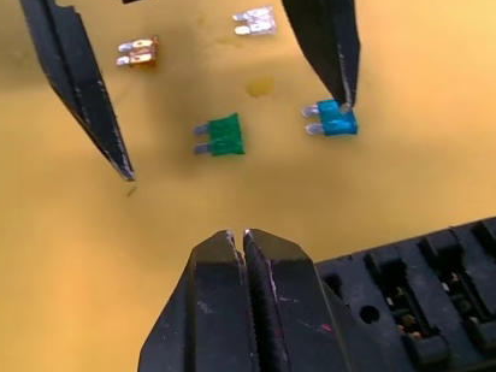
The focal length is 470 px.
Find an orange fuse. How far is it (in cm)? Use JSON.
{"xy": [139, 53], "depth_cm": 21.4}
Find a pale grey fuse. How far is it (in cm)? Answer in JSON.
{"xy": [254, 21], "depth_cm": 22.4}
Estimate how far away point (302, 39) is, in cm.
16.7
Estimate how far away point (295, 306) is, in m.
0.069
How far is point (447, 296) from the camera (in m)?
0.120
